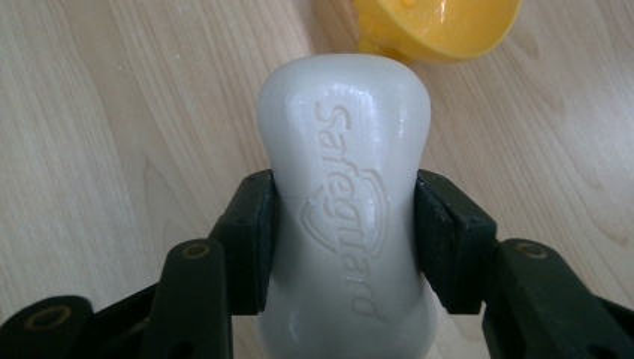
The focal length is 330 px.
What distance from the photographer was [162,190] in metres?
0.161

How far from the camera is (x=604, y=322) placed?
0.051 meters

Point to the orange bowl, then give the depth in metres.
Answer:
(437, 24), 0.138 metres

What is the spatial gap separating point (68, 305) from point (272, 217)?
4.7 cm

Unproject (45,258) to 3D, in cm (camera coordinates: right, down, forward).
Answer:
(-12.9, 3.8, 15.4)

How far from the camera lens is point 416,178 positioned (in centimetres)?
9.2

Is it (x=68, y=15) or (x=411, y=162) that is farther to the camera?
(x=68, y=15)

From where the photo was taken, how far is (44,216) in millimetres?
156

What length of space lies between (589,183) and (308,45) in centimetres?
17.4

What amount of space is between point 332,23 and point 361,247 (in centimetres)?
14.0

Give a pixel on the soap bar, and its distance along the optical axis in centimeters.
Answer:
[344,202], 8.3 centimeters

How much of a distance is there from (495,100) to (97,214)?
217 mm

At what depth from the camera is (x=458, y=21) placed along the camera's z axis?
13.5 centimetres

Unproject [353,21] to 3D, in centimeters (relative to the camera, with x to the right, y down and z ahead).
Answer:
(2.0, -8.7, 17.8)

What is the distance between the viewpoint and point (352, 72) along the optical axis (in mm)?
84

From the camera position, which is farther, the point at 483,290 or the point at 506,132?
the point at 506,132

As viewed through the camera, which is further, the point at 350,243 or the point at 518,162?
the point at 518,162

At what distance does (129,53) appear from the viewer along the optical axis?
0.167 metres

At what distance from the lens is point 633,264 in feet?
0.585
